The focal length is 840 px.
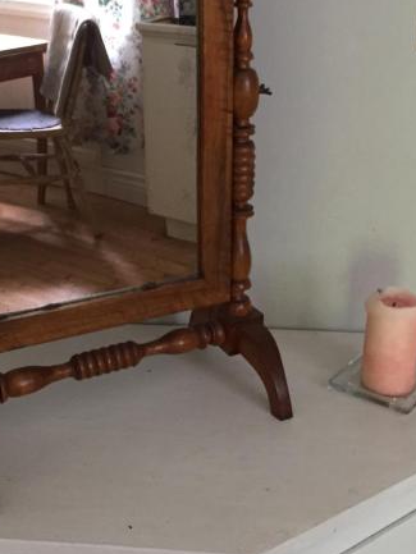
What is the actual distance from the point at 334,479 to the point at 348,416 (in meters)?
0.14

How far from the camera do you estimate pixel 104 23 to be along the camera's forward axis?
94 centimetres

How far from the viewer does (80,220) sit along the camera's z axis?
3.32ft

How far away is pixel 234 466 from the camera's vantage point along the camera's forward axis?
3.44ft

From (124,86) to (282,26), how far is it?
34 cm

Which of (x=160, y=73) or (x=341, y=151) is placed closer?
(x=160, y=73)

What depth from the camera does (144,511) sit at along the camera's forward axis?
973 millimetres

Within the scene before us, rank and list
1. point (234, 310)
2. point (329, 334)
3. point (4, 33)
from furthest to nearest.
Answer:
point (329, 334) > point (234, 310) > point (4, 33)

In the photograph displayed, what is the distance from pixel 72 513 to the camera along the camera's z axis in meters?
0.96

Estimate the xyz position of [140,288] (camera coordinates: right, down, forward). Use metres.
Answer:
(-0.09, 0.01, 1.08)

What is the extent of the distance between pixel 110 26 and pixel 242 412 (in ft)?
1.76

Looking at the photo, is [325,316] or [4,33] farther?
[325,316]

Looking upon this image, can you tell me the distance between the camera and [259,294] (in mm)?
1385

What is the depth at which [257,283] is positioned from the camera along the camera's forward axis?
138 centimetres

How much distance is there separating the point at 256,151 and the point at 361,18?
250 millimetres

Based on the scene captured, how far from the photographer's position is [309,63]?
4.02ft

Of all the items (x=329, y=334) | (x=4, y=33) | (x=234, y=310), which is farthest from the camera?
(x=329, y=334)

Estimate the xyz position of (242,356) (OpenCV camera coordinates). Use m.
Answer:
(0.05, 0.11, 1.23)

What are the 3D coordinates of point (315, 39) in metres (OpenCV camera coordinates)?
(0.16, -0.35, 1.21)

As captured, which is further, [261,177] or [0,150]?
[261,177]

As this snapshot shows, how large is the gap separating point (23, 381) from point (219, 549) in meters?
0.31

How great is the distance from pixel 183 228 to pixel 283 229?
298 mm

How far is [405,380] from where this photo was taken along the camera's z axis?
1.19 meters
